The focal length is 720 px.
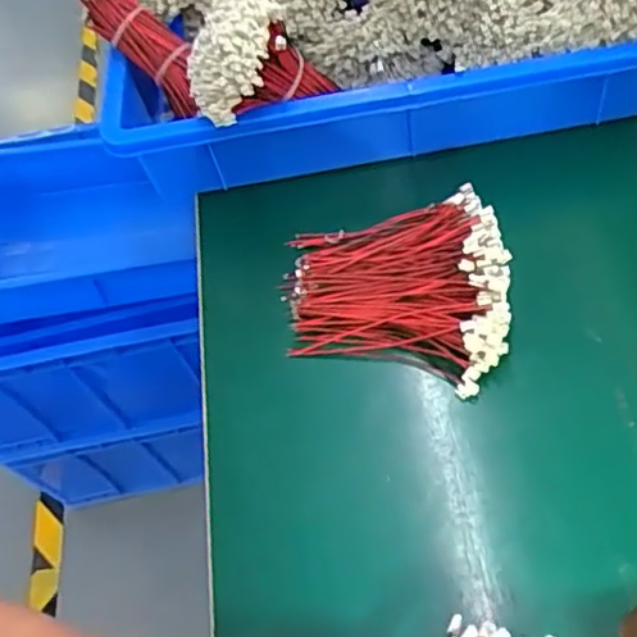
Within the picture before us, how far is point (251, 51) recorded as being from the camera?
45.3 cm

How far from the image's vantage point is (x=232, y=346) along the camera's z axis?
494mm

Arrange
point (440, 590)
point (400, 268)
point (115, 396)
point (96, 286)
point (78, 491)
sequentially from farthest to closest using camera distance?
point (78, 491)
point (115, 396)
point (96, 286)
point (400, 268)
point (440, 590)

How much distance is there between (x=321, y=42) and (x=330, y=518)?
1.151ft

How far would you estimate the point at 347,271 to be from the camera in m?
0.486

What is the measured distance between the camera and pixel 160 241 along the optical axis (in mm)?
855

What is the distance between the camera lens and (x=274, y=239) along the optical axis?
0.533 meters

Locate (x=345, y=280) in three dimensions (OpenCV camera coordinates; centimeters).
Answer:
(1.9, -2.6, 48.3)

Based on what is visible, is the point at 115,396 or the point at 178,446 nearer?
the point at 115,396

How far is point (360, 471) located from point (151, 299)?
0.547 meters

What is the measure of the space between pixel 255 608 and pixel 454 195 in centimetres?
29.5

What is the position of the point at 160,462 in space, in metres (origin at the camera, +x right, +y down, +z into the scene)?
(-0.259, 0.239, 1.252)

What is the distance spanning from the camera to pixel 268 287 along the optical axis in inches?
20.13

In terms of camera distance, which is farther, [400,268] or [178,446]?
[178,446]

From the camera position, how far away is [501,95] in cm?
51.8

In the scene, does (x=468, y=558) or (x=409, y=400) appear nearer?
(x=468, y=558)

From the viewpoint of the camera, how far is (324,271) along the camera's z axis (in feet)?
1.604

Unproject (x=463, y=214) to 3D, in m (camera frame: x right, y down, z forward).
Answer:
(0.099, -0.071, 0.482)

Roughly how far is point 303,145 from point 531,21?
20.1 cm

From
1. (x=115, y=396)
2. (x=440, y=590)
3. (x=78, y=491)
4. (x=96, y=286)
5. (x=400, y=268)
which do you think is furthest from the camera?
(x=78, y=491)

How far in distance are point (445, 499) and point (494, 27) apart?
0.357m

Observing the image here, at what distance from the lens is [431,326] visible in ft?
1.491

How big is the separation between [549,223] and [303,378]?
0.786ft
